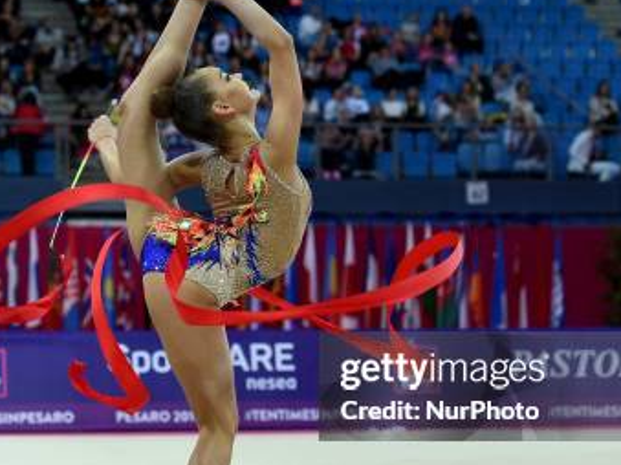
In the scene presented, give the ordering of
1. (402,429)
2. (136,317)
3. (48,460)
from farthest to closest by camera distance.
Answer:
(136,317)
(402,429)
(48,460)

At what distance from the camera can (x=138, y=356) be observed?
1605cm

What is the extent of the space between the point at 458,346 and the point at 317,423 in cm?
179

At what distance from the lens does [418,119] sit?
24.8 metres

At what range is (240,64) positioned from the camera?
25217 mm

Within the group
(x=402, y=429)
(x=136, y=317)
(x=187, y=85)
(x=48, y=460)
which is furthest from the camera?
(x=136, y=317)

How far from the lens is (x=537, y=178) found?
24.8 metres

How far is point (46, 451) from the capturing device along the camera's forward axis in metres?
13.9

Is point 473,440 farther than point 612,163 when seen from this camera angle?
No

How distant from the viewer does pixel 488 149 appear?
2476 centimetres

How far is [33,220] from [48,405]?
1005 centimetres

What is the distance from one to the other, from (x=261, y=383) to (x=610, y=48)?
1467 centimetres

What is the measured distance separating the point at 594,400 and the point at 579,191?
9105mm

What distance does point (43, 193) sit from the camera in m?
23.0

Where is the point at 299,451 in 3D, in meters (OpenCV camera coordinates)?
(-0.09, 1.84, 13.81)

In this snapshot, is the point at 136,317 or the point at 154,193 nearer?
the point at 154,193

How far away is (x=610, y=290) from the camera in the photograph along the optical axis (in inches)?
995

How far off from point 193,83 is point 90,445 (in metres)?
8.74

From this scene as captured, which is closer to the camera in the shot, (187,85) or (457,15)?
(187,85)

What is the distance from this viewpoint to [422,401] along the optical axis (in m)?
15.6

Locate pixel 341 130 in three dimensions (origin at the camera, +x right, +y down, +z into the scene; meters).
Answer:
(0.46, -1.50, 24.31)

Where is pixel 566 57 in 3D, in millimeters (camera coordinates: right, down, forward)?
(4358, -2976, 28316)

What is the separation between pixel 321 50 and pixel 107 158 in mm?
19450
